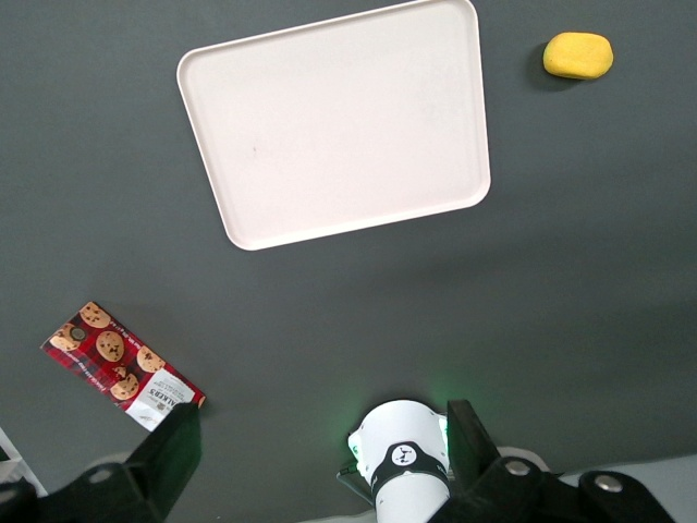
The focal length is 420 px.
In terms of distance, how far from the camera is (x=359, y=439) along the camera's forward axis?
740 millimetres

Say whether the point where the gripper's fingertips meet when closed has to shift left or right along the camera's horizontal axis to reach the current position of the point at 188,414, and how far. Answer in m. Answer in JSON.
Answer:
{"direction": "left", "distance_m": 0.042}

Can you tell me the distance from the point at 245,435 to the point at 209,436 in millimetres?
63

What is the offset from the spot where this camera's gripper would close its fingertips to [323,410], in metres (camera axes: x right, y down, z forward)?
(-0.035, 0.191, 0.554)

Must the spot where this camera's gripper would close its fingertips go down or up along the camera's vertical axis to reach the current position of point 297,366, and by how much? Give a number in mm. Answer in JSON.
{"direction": "down", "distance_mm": 109}

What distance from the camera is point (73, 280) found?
62.3 centimetres

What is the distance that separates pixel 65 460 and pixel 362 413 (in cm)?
53.3

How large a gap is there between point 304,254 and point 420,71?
11.50 inches

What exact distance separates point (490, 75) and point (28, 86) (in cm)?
58.2

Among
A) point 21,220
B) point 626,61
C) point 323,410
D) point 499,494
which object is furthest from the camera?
point 323,410

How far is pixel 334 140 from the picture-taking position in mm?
565

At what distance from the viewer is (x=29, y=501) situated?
0.323ft

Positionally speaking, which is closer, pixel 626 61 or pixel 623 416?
pixel 626 61

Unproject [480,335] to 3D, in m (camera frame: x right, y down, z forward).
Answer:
(0.205, 0.108, 0.670)

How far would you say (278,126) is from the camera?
0.56 metres

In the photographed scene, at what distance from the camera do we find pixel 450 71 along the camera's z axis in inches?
21.07

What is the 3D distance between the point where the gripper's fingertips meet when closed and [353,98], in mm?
470

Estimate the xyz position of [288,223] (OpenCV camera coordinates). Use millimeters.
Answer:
(-91, -62, 605)

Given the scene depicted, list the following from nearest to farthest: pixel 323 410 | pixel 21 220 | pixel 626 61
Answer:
1. pixel 626 61
2. pixel 21 220
3. pixel 323 410

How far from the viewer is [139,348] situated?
25.36 inches

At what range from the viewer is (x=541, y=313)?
2.144 feet

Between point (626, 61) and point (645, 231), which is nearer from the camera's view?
point (626, 61)

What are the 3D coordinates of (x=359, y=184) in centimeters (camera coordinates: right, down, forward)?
(1.2, -11.5, 58.7)

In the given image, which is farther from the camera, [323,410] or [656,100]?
[323,410]

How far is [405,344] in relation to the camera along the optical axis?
676 millimetres

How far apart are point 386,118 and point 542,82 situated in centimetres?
20.2

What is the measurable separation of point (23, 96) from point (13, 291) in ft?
0.94
